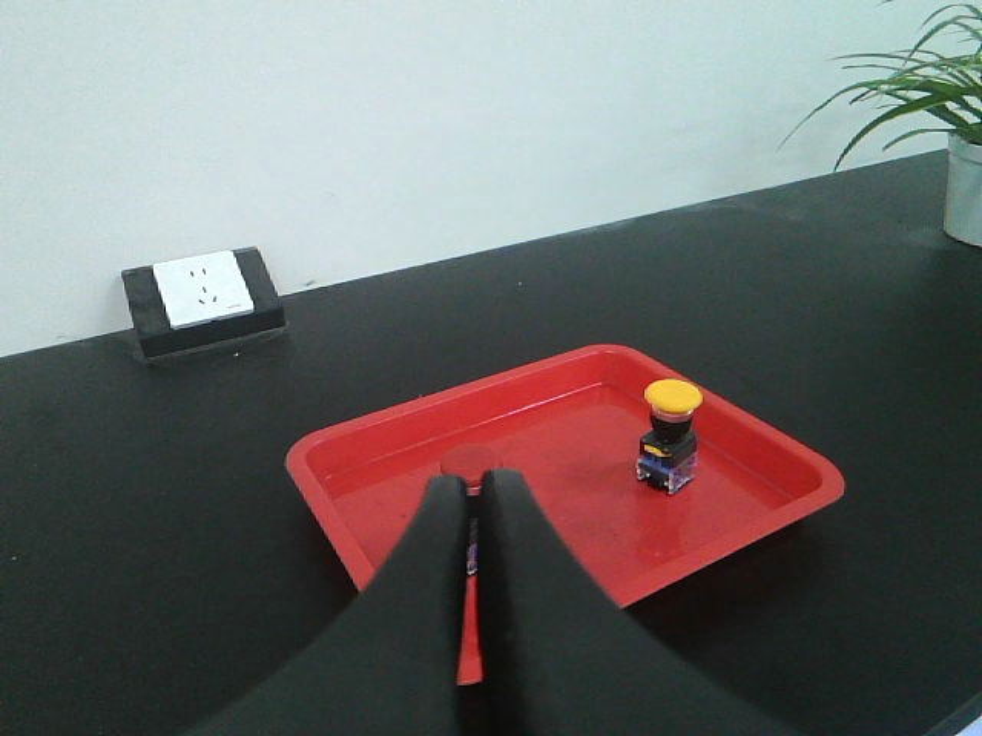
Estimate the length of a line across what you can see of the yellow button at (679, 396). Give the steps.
True size ≈ 3.9 cm
Endpoints: (645, 396), (701, 396)
Size in the image = 701 - 645 = 56 px
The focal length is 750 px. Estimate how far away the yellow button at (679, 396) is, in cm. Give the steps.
Depth = focal length · true size / size in the image = 750 · 3.9 / 56 = 52.2 cm
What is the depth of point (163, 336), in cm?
77.4
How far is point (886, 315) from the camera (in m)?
0.810
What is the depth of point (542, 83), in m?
0.980
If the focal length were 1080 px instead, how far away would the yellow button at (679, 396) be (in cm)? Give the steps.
Depth = focal length · true size / size in the image = 1080 · 3.9 / 56 = 75.2 cm
